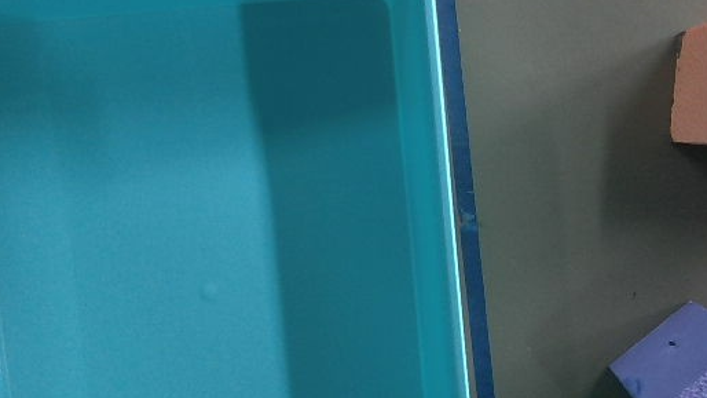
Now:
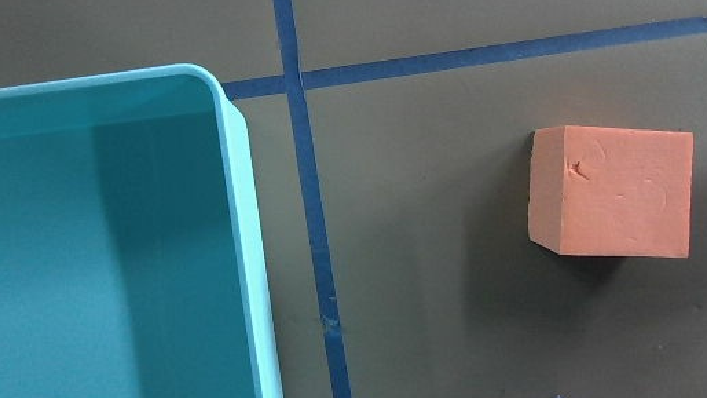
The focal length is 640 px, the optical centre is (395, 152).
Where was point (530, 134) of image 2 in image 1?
[678, 35]
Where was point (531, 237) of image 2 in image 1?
[675, 138]
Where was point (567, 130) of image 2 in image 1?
out of view
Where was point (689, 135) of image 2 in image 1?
out of view
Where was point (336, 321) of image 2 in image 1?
[473, 215]
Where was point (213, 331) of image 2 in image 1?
[352, 218]
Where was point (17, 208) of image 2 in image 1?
[160, 84]
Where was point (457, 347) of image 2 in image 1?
[592, 248]
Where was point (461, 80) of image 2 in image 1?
out of view
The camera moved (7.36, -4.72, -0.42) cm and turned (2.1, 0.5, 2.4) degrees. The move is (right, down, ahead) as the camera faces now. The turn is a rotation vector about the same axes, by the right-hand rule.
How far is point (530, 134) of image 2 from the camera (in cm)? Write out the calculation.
Same point in image 1: (678, 35)
Lens distortion: small
Corrected for the turn = (678, 35) rotated by (-2.1, -0.5, -2.4) degrees = (665, 48)
Shift in x = 665 - 530 = 135 px
Pixels from centre = 665 - 395 = 270 px
Depth = (focal length × move right - pixels from centre × move ahead) / shift = (640 × 7.36 - 270 × (-0.42)) / 135 = (4710.4 - (-113.4)) / 135 = 4823.8 / 135 = 35.7 cm
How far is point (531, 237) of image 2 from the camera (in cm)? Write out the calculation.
Same point in image 1: (675, 138)
Lens distortion: small
Corrected for the turn = (675, 138) rotated by (-2.1, -0.5, -2.4) degrees = (668, 150)
Shift in x = 668 - 531 = 137 px
Pixels from centre = 668 - 395 = 273 px
Depth = (focal length × move right - pixels from centre × move ahead) / shift = (640 × 7.36 - 273 × (-0.42)) / 137 = (4710.4 - (-114.66)) / 137 = 4825.06 / 137 = 35.2 cm
